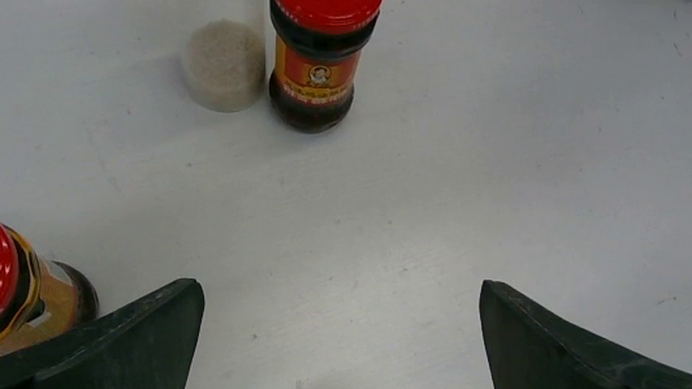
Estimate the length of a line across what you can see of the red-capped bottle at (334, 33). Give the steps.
Physical size ≈ 5.6 cm
Edge pixels: (277, 31), (371, 35)
Size in pixels = √((371 - 277)² + (35 - 31)²) = 94 px
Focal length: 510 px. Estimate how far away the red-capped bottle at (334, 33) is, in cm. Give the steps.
Depth = focal length × physical size / size in pixels = 510 × 5.6 / 94 = 30.4 cm
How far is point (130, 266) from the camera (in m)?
0.357
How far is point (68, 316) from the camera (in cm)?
29.4
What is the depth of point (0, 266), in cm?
21.8
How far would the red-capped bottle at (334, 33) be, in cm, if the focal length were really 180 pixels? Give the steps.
Depth = focal length × physical size / size in pixels = 180 × 5.6 / 94 = 10.7 cm
